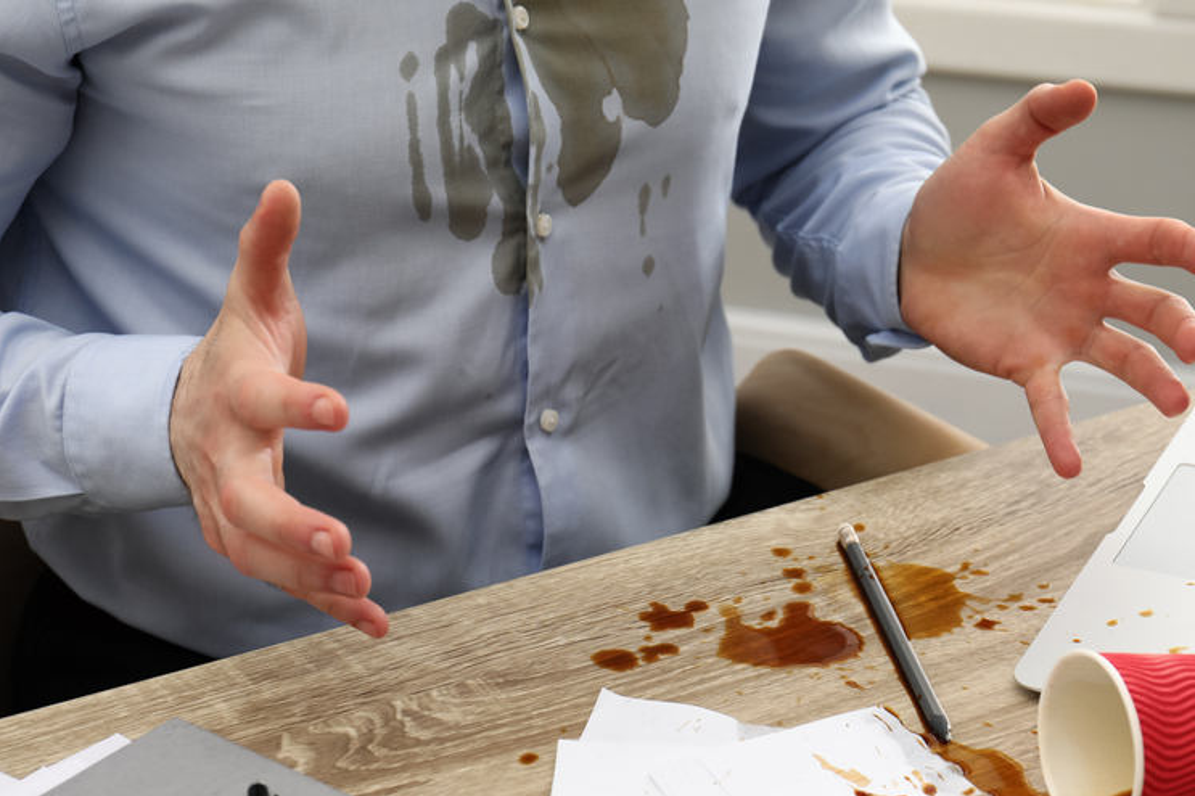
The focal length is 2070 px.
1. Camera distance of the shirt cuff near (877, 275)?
1196 mm
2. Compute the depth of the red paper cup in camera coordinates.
843 mm
